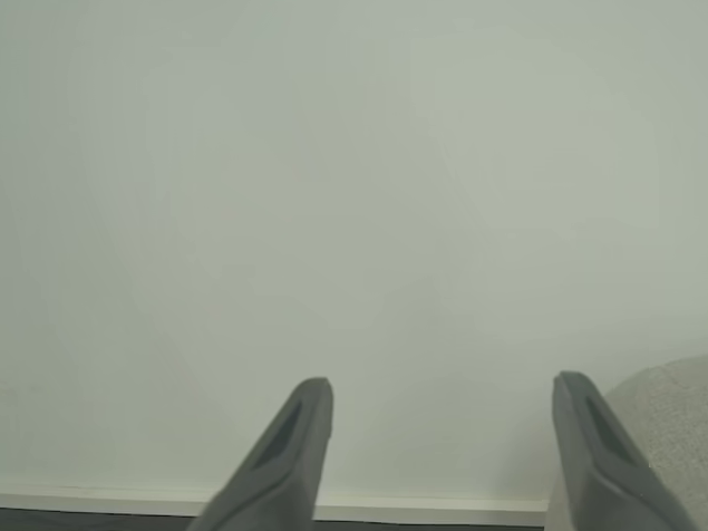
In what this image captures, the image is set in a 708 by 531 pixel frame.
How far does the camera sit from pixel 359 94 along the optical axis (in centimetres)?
43.2

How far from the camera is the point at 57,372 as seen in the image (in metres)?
0.609

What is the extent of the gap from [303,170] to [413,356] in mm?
193

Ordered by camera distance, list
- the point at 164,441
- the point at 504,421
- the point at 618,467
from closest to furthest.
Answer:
the point at 618,467
the point at 504,421
the point at 164,441

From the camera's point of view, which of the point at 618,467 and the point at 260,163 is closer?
the point at 618,467

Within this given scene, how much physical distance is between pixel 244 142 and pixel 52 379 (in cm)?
35.1

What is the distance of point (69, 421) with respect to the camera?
63.8 centimetres

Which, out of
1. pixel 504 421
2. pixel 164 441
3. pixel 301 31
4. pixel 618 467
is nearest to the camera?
pixel 618 467

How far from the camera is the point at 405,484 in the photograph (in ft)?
1.923

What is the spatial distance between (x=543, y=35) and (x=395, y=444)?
0.399m

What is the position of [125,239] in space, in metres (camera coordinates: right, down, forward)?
(-0.200, -0.021, 0.525)

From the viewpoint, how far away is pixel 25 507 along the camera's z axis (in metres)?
0.694

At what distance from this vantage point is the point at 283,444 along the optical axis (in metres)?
0.089

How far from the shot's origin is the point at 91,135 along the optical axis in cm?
49.1

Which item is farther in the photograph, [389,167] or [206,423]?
[206,423]

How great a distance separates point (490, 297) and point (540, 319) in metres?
0.050

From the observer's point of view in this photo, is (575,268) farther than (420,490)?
No

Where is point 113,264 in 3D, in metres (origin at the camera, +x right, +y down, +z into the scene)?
(-0.217, 0.002, 0.539)

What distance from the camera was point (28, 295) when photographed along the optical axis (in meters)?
0.571

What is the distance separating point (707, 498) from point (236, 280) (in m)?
0.411

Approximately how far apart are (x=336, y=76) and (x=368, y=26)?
0.041 metres

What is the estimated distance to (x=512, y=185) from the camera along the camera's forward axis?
0.433 m

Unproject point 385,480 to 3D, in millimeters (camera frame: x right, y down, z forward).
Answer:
(32, 237, 589)
